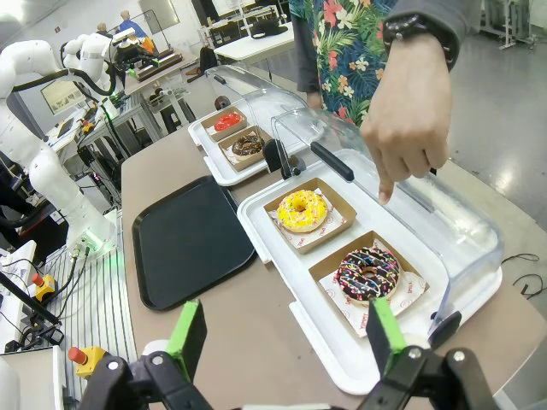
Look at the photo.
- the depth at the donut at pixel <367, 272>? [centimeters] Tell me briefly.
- Measured from the camera, the donut at pixel <367, 272> is 43.0cm away.
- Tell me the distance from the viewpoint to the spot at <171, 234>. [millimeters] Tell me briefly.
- The distance between the lens and the spot at <171, 234> is 691mm.
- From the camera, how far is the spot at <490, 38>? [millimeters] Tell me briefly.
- The spot at <490, 38> is at a depth of 2844mm.
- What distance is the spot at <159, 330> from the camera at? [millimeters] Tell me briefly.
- From where the picture was taken, the spot at <159, 330> is about 511mm away.
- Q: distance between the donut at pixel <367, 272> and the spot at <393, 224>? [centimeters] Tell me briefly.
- The donut at pixel <367, 272> and the spot at <393, 224> are 13.3cm apart.
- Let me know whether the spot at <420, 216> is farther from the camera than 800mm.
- no
